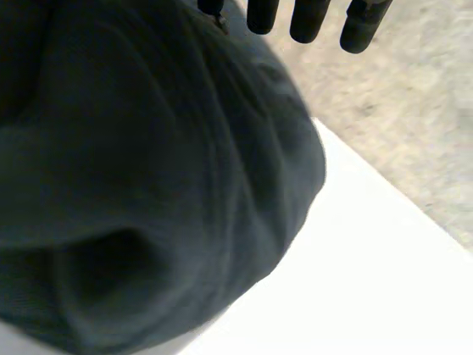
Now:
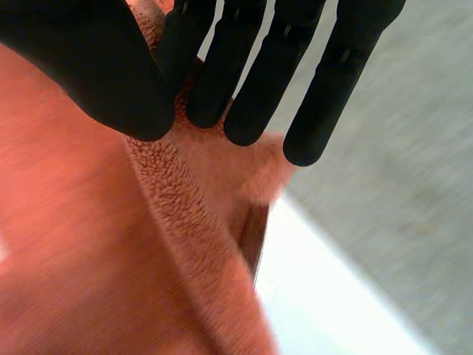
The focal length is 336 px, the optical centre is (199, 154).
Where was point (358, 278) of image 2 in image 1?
[436, 225]
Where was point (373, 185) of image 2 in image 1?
[450, 135]
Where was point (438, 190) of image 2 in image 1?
out of view
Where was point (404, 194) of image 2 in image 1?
out of view
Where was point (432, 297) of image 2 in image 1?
out of view
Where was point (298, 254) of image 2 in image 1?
[393, 197]
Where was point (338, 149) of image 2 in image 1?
[415, 105]
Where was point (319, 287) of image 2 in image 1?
[420, 224]
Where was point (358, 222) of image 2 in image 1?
[436, 172]
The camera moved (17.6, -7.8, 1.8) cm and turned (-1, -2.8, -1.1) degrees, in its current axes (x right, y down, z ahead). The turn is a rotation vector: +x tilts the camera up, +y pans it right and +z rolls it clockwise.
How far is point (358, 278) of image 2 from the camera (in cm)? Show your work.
In image 1: (436, 225)
Lens distortion: small
With the camera's turn undone = (436, 225) rotated by (1, 2.8, 1.1) degrees = (459, 226)
Shift in x = 459 - 358 = 101 px
Pixels from centre = 459 - 199 = 260 px
Depth = (focal length * move right - pixels from centre * move ahead) / shift = (336 * 17.6 - 260 * 1.8) / 101 = (5913.6 - 468) / 101 = 5445.6 / 101 = 53.9 cm
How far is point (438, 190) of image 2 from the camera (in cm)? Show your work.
In image 1: out of view, so can't triangulate
Depth by eye ≈ 46.4 cm
